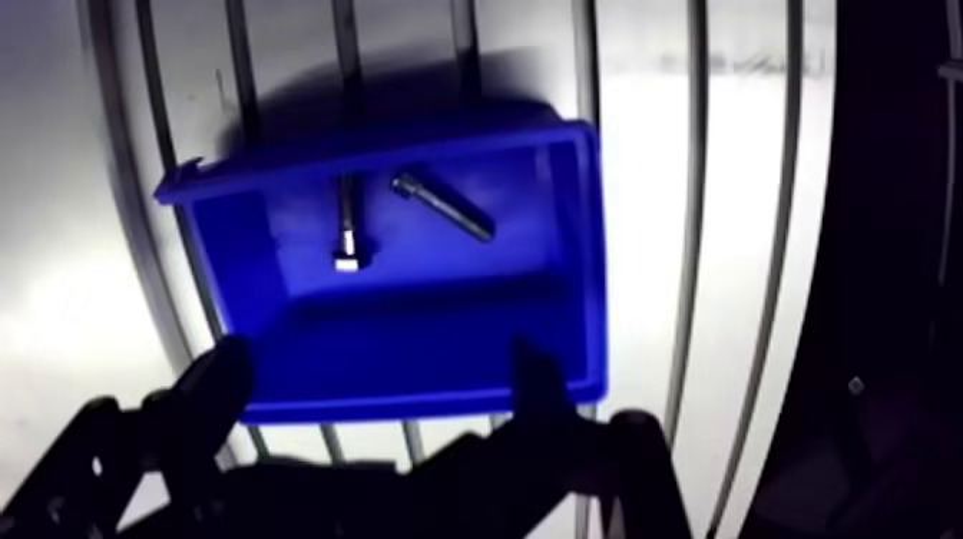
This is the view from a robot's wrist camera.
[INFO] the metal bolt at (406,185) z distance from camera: 22.4 cm.
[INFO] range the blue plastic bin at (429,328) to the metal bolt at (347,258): 4.8 cm.
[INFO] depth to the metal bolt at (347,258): 23.8 cm.
